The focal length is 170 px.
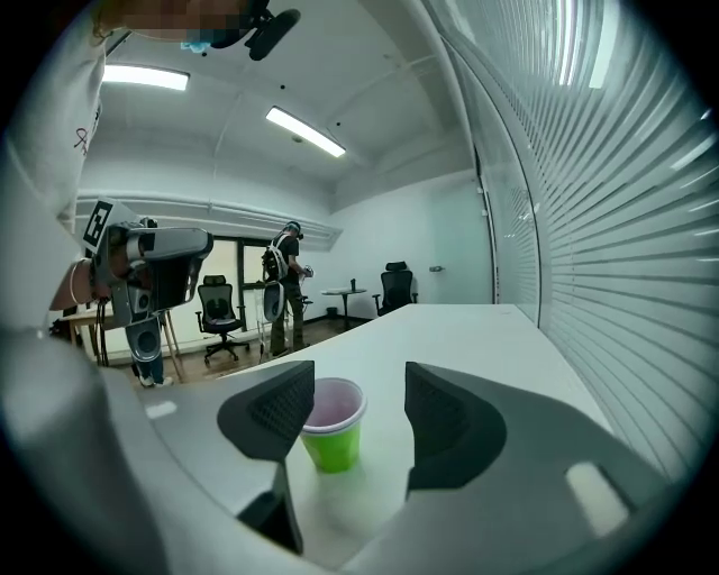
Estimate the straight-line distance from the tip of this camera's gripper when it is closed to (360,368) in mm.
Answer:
287

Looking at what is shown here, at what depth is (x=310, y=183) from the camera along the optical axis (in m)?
3.493

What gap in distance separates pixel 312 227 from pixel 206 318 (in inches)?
99.03

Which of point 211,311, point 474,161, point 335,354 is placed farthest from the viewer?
point 211,311

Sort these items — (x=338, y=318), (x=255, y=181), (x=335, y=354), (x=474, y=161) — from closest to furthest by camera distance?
(x=335, y=354)
(x=474, y=161)
(x=255, y=181)
(x=338, y=318)

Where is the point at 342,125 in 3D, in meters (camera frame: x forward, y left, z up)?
(2.194, 0.303, 2.587)

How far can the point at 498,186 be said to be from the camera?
81.7cm

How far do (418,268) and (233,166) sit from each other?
366.2 cm

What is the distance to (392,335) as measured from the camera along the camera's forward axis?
0.557m

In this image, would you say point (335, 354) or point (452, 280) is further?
point (452, 280)

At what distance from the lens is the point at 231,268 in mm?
2741

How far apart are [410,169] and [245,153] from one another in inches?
119.61

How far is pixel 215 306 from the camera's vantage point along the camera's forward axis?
2123 mm

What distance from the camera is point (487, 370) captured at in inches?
10.71

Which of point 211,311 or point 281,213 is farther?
point 281,213

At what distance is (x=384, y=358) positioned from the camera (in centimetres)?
39.8

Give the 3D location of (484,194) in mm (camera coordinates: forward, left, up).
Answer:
(1954, -1758, 1258)

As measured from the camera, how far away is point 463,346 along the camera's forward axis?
15.66 inches

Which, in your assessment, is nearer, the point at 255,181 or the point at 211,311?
the point at 211,311

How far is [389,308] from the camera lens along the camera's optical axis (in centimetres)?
261.4

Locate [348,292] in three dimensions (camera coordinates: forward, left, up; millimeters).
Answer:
(2684, 187, -143)

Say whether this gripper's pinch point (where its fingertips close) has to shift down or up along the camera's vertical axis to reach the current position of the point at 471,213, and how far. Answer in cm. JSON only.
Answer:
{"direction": "up", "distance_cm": 105.4}

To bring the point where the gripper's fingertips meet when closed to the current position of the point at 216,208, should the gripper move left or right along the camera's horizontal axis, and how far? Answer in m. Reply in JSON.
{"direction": "left", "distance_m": 2.016}

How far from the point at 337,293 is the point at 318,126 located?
2744 millimetres

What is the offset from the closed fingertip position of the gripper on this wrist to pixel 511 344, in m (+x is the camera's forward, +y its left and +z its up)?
(0.236, -0.395, -0.103)

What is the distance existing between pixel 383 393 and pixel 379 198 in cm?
340.3

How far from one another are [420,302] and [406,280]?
44.8cm
